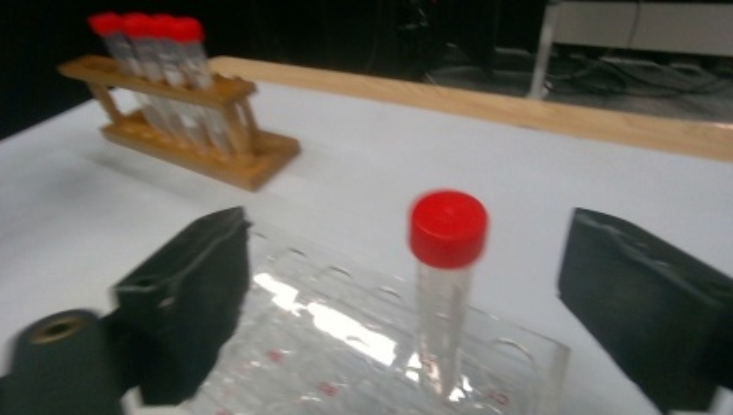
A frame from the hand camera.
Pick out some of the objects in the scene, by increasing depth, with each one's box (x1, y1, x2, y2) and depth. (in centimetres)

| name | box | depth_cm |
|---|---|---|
| red-capped test tube | [410, 190, 489, 399] | 9.3 |
| red-capped test tube | [169, 17, 233, 157] | 26.5 |
| red-capped test tube | [123, 12, 164, 83] | 28.7 |
| red-capped test tube | [88, 12, 137, 74] | 29.6 |
| red-capped test tube | [150, 14, 209, 154] | 32.7 |
| wooden test tube rack | [59, 55, 301, 190] | 34.0 |

